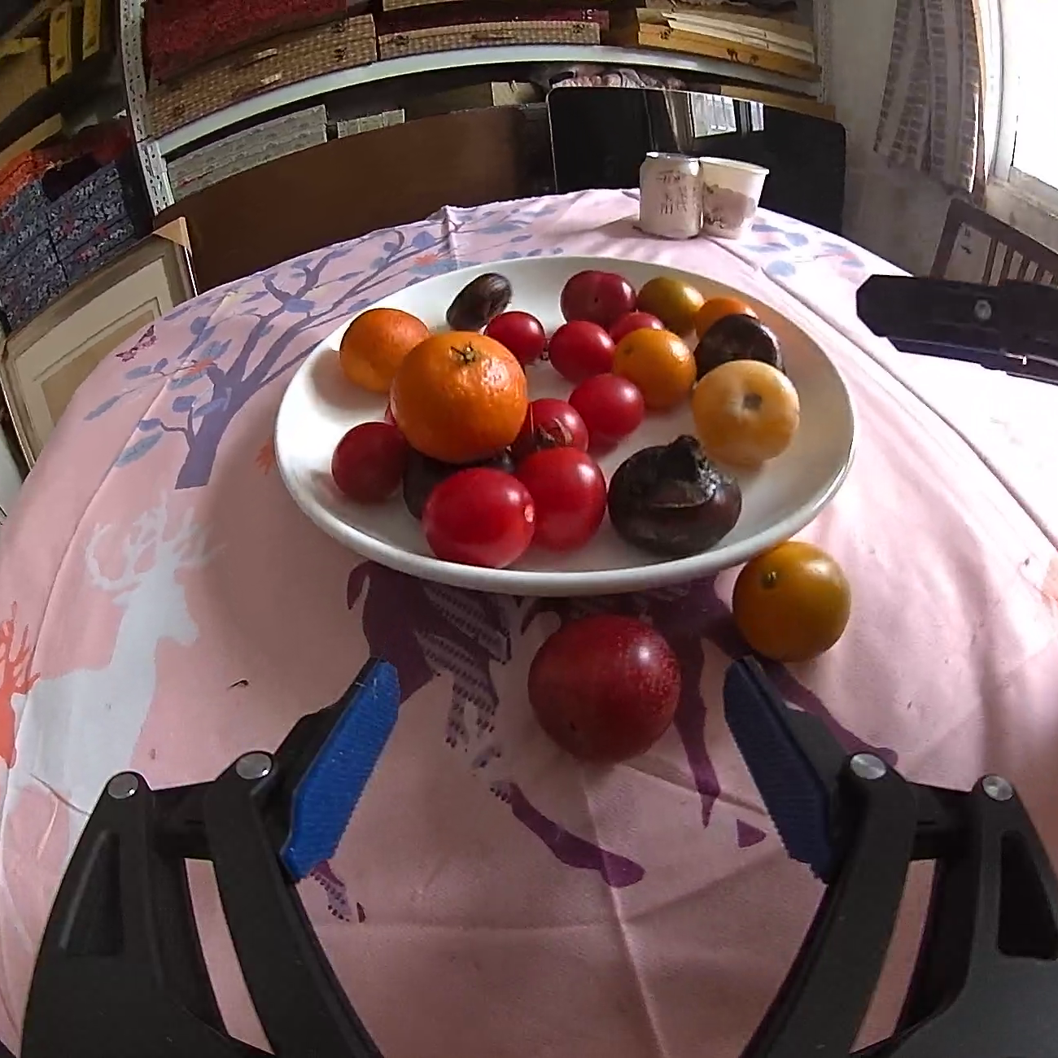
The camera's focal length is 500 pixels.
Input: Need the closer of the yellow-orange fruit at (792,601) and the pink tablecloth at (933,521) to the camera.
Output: The yellow-orange fruit.
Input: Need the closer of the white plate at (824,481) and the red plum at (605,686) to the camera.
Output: The red plum.
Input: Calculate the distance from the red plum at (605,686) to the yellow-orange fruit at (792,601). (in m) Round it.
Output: 0.06 metres.
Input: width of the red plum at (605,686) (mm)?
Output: 38 millimetres.
